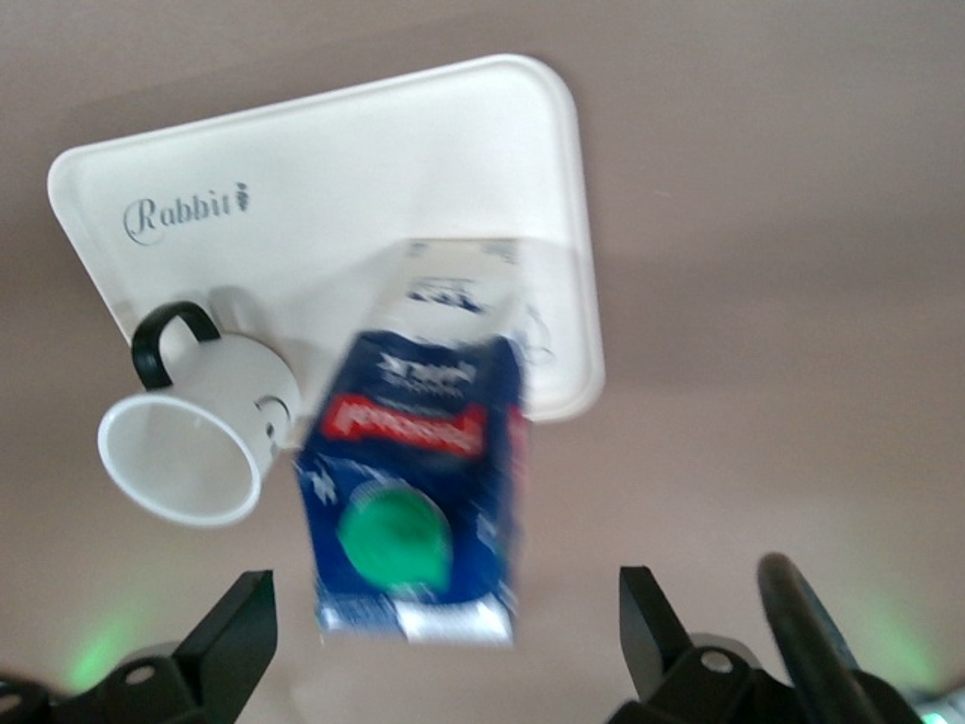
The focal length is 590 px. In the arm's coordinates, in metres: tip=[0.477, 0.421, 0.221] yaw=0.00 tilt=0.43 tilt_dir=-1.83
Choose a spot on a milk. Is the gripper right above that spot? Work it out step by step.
Milk: at (415, 483)
Where the gripper would land: (455, 536)
Error right in the picture ≈ -0.013 m
Error up in the picture ≈ 0.011 m
Picture right, in the arm's axes = (cos(yaw), sin(yaw)) = (cos(0.00), sin(0.00)) = (1.000, 0.000)
Picture up, in the arm's axes = (-sin(yaw), cos(yaw)) = (0.000, 1.000)
Move = error right × picture right + error up × picture up = -0.013 × (1.000, 0.000) + 0.011 × (0.000, 1.000) = (-0.013, 0.011) m
Target = tip + move = (0.477, 0.421) + (-0.013, 0.011) = (0.464, 0.432) m
Length of the move = √((-0.013)² + 0.011²) = 0.017 m
Lined up (within 0.02 m)? 0.017 < 0.02, so yes
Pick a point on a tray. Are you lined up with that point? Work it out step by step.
Tray: at (349, 168)
Where the gripper would land: (455, 536)
Error right in the picture ≈ -0.087 m
Error up in the picture ≈ 0.066 m
Picture right, in the arm's axes = (cos(yaw), sin(yaw)) = (cos(0.00), sin(0.00)) = (1.000, 0.000)
Picture up, in the arm's axes = (-sin(yaw), cos(yaw)) = (0.000, 1.000)
Move = error right × picture right + error up × picture up = -0.087 × (1.000, 0.000) + 0.066 × (0.000, 1.000) = (-0.087, 0.066) m
Target = tip + move = (0.477, 0.421) + (-0.087, 0.066) = (0.390, 0.487) m
Length of the move = √((-0.087)² + 0.066²) = 0.109 m
Lined up (within 0.02 m)? 0.109 ≥ 0.02, so no
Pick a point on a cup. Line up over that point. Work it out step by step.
Cup: at (187, 438)
Where the gripper would land: (455, 536)
Error right in the picture ≈ -0.192 m
Error up in the picture ≈ -0.085 m (measured in the arm's xy plane; from this camera angle, the point appears above the landing spot)
Picture right, in the arm's axes = (cos(yaw), sin(yaw)) = (cos(0.00), sin(0.00)) = (1.000, 0.000)
Picture up, in the arm's axes = (-sin(yaw), cos(yaw)) = (0.000, 1.000)
Move = error right × picture right + error up × picture up = -0.192 × (1.000, 0.000) + (-0.085) × (0.000, 1.000) = (-0.192, -0.085) m
Target = tip + move = (0.477, 0.421) + (-0.192, -0.085) = (0.285, 0.336) m
Length of the move = √((-0.192)² + (-0.085)²) = 0.210 m
Already lined up (within 0.02 m)? 0.210 ≥ 0.02, so no
